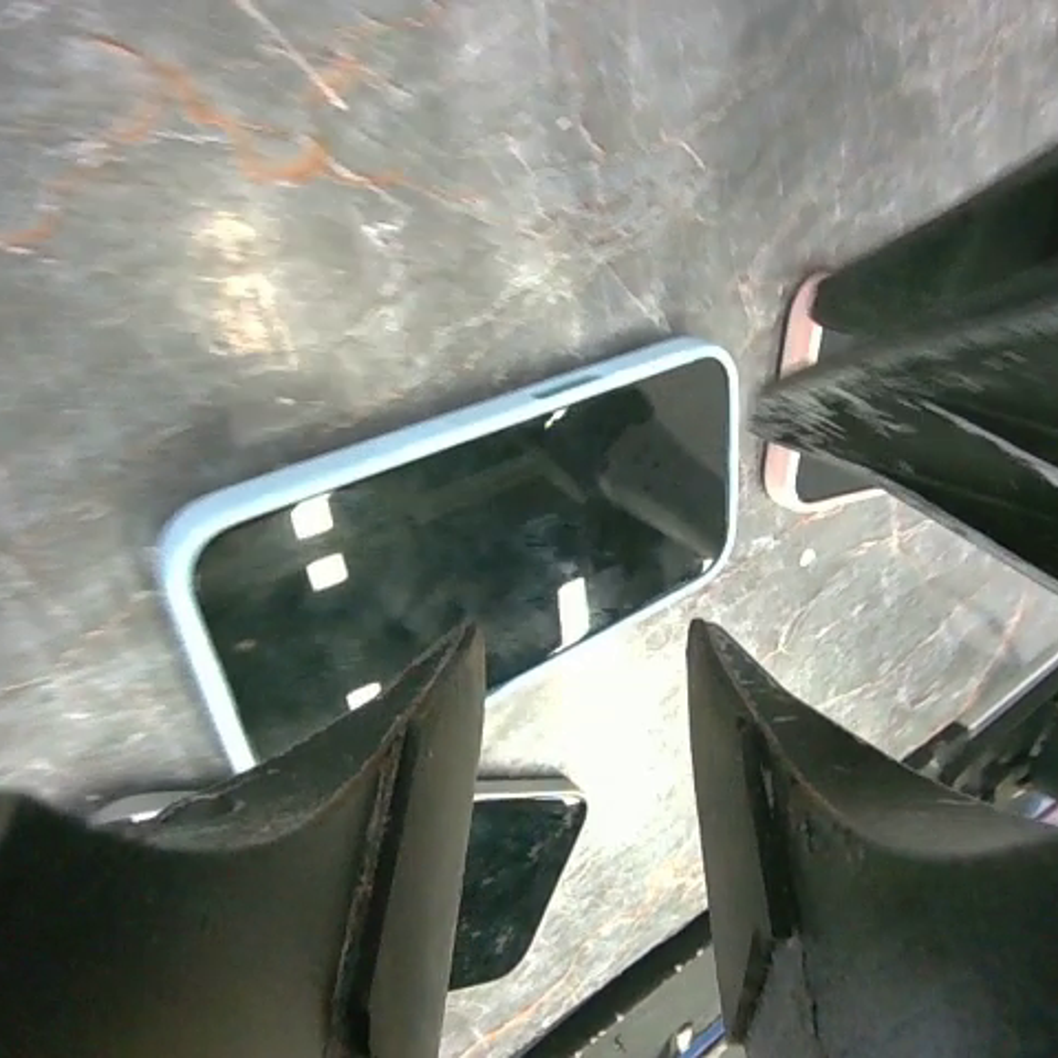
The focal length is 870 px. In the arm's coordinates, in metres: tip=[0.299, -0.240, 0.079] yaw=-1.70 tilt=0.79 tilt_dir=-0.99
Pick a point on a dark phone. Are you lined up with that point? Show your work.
Dark phone: pixel (543, 530)
Going straight down, the gripper lands at: (420, 534)
Error right in the image ≈ 0.033 m
Error up in the image ≈ -0.008 m
Image right, in the arm's axes = (cos(yaw), sin(yaw)) = (cos(-1.70), sin(-1.70)) = (-0.129, -0.992)
Image up, in the arm's axes = (-sin(yaw), cos(yaw)) = (0.992, -0.129)
Move = error right · image right + error up · image up = 0.033 · (-0.129, -0.992) + (-0.008) · (0.992, -0.129) = (-0.012, -0.032) m
Target = tip + move = (0.299, -0.240) + (-0.012, -0.032) = (0.287, -0.272) m
Distance to move = √((-0.012)² + (-0.032)²) = 0.034 m
Lined up (within 0.02 m)? 0.034 ≥ 0.02, so no
